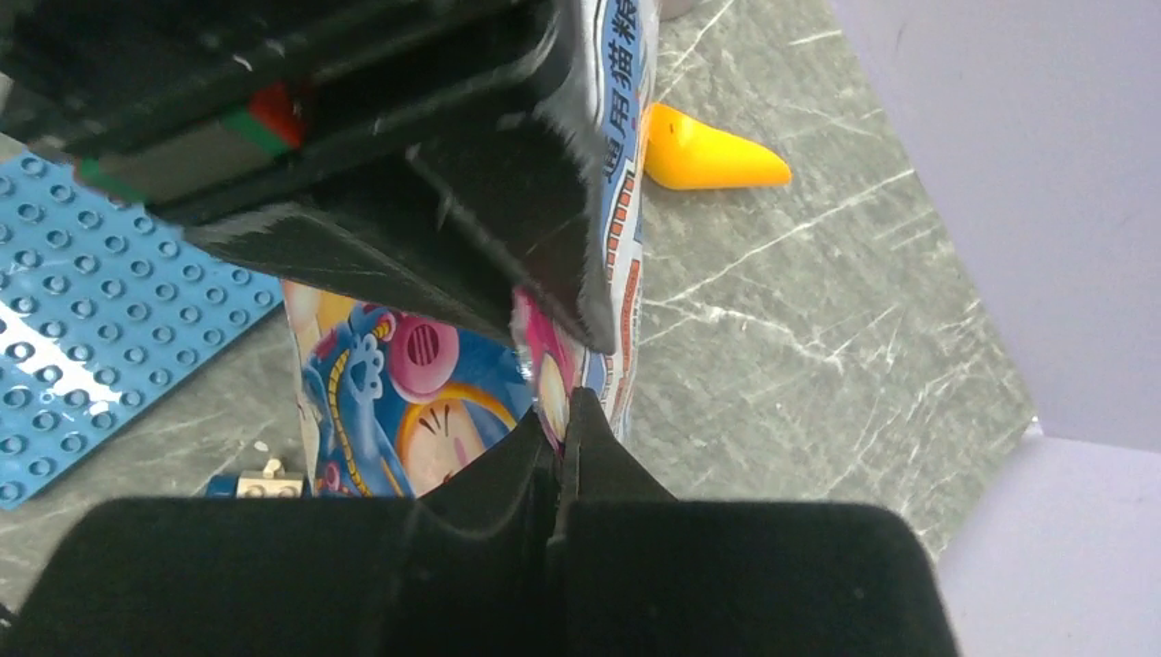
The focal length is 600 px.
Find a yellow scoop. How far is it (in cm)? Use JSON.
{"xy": [698, 158], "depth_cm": 41.2}
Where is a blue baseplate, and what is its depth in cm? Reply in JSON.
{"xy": [126, 307], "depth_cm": 30.2}
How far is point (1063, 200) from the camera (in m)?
0.50
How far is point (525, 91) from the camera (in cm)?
6.0
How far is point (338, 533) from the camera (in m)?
0.03
